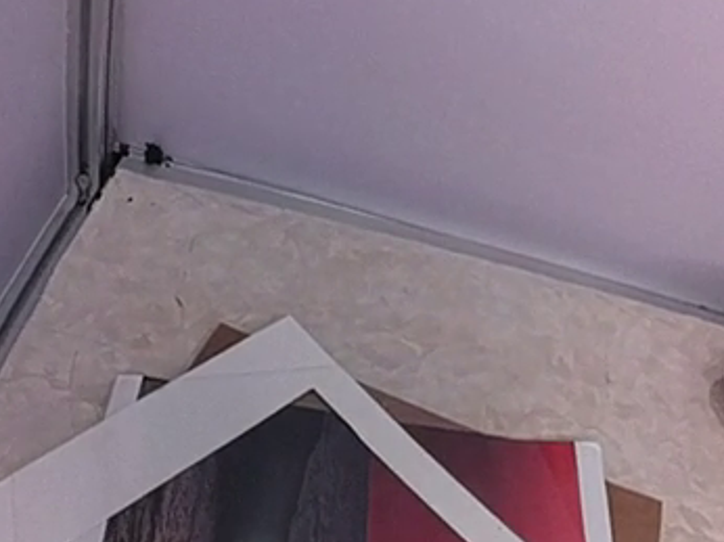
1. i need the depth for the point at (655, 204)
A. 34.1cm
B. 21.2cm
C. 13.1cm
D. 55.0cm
D
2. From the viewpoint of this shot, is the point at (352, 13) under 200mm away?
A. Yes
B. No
B
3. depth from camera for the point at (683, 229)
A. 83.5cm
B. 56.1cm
B
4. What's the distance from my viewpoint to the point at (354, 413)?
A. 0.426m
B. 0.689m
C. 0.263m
A
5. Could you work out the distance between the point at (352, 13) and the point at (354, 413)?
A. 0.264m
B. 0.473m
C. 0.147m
A
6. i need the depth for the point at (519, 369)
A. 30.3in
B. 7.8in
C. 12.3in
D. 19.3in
D
